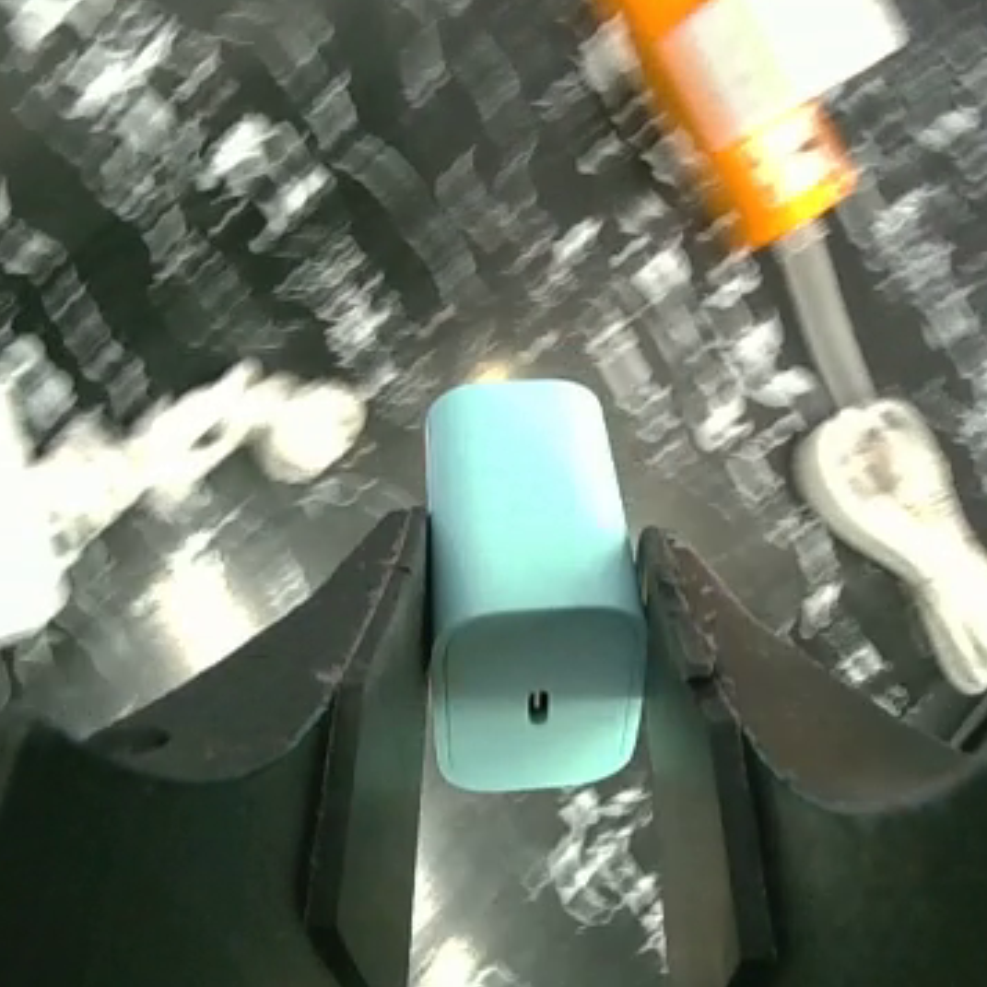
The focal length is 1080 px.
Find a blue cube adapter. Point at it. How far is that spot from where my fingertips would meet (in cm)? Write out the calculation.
Where the fingertips would meet: at (543, 545), depth ~ 14.9 cm
Blue cube adapter: at (537, 659), depth ~ 13.3 cm
Ahead = object depth - fingertip depth = 13.3 - 14.9 = -1.6 cm
Right of the fingertips ~ 0.0 cm
Down from the fingertips ~ 1.2 cm
Distance = sqrt(ahead**2 + right**2 + down**2) = sqrt((-1.6)**2 + 0.0**2 + 1.2**2) = 2.0 cm
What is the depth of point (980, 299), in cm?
61.8
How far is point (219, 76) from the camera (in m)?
0.417
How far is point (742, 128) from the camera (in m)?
0.505
